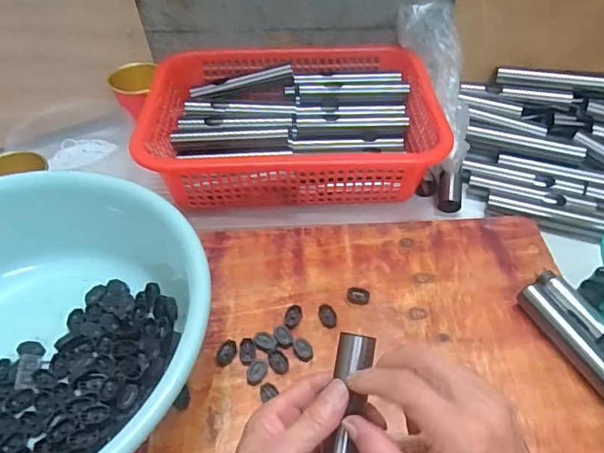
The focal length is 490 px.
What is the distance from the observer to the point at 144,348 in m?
0.42

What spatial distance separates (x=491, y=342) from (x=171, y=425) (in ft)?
0.93

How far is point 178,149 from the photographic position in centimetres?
59.4

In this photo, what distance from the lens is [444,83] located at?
579 millimetres

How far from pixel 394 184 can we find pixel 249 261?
0.18m

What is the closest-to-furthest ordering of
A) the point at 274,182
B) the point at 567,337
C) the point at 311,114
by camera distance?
the point at 567,337 < the point at 274,182 < the point at 311,114

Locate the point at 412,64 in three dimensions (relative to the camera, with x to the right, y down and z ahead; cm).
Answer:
(14.2, -20.8, 62.8)

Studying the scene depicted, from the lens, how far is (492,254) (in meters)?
0.51

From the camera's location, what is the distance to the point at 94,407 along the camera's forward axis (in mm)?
378

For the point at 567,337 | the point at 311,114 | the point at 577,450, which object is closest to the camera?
the point at 577,450

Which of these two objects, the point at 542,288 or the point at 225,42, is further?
the point at 225,42

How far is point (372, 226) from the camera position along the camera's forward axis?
1.761ft

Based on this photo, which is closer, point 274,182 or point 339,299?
point 339,299

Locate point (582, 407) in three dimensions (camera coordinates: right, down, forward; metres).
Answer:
(0.230, 0.148, 0.397)

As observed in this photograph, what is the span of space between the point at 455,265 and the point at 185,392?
0.935 ft

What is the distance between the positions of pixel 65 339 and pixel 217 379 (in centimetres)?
13.9

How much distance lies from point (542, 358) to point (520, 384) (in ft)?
0.12

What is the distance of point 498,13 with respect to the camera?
612 millimetres

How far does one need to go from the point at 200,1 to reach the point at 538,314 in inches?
20.66

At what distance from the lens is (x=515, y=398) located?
0.40 meters

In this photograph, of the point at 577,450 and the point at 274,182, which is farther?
the point at 274,182

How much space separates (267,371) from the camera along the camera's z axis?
0.42 m

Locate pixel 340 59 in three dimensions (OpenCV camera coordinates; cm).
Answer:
(5.3, -22.6, 66.8)
